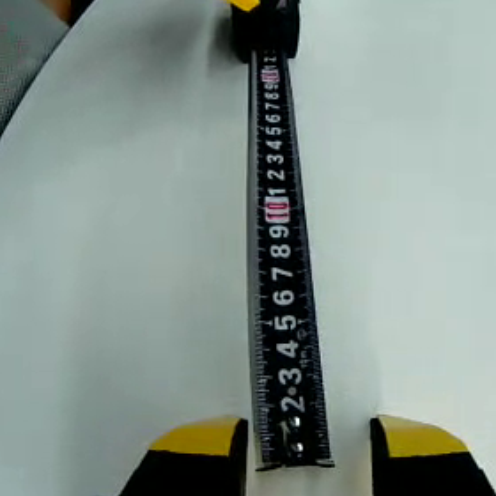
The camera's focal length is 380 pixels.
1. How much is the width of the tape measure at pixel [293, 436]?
22 millimetres
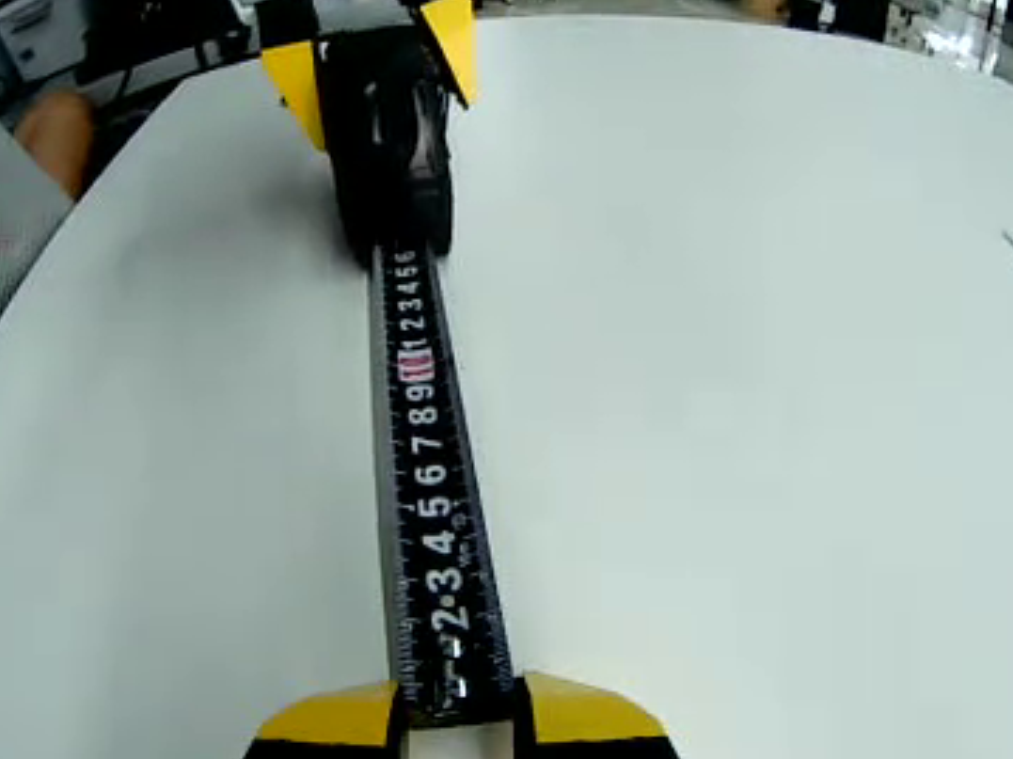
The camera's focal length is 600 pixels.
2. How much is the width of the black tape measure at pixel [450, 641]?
23 millimetres
